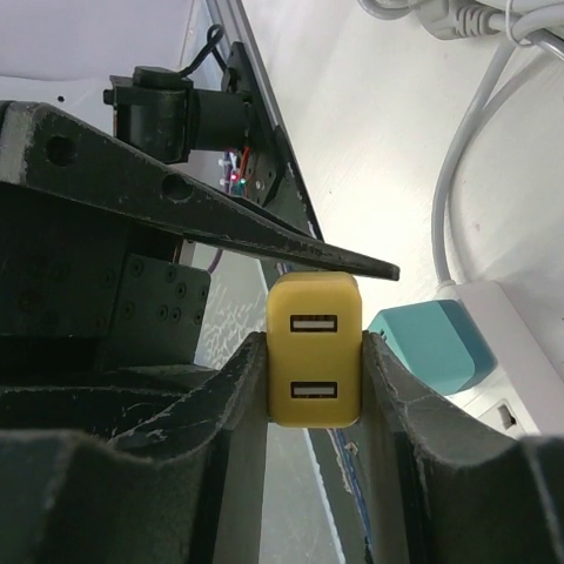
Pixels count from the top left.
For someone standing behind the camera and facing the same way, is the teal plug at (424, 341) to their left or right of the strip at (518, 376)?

Left

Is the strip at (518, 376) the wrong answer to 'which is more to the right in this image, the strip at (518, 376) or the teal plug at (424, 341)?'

No

